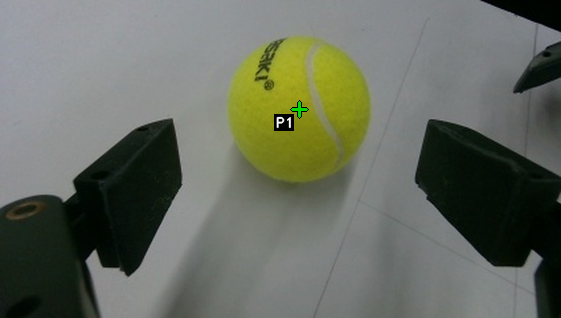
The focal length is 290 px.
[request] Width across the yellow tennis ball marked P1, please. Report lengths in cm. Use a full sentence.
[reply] The span of the yellow tennis ball marked P1 from edge to edge is 6.1 cm.
